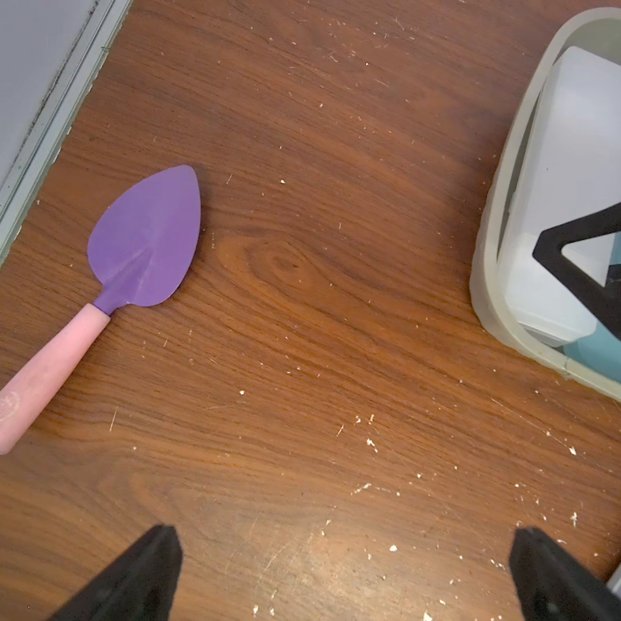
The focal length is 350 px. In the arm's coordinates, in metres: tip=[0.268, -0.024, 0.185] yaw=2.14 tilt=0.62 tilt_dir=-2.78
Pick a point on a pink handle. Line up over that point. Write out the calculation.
Pink handle: pixel (4, 419)
Going straight down, the gripper lands at: (311, 432)
Offset right in the picture ~ -0.192 m
Offset up in the picture ~ 0.016 m
Picture right, in the arm's axes = (cos(yaw), sin(yaw)) = (cos(2.14), sin(2.14)) = (-0.539, 0.842)
Picture up, in the arm's axes = (-sin(yaw), cos(yaw)) = (-0.842, -0.539)
Move = offset right * picture right + offset up * picture up = -0.192 * (-0.539, 0.842) + 0.016 * (-0.842, -0.539) = (0.090, -0.170) m
Target = tip + move = (0.268, -0.024) + (0.090, -0.170) = (0.358, -0.194) m
Length of the move = sqrt(0.090**2 + (-0.170)**2) = 0.192 m
Lined up before the move (within 0.02 m)? 0.192 >= 0.02, so no
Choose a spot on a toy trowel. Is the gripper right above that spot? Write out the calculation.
Toy trowel: pixel (146, 234)
Going straight down, the gripper lands at: (311, 432)
Offset right in the picture ~ -0.125 m
Offset up in the picture ~ 0.139 m
Picture right, in the arm's axes = (cos(yaw), sin(yaw)) = (cos(2.14), sin(2.14)) = (-0.539, 0.842)
Picture up, in the arm's axes = (-sin(yaw), cos(yaw)) = (-0.842, -0.539)
Move = offset right * picture right + offset up * picture up = -0.125 * (-0.539, 0.842) + 0.139 * (-0.842, -0.539) = (-0.050, -0.180) m
Target = tip + move = (0.268, -0.024) + (-0.050, -0.180) = (0.218, -0.204) m
Length of the move = sqrt((-0.050)**2 + (-0.180)**2) = 0.187 m
Lined up (within 0.02 m)? 0.187 >= 0.02, so no
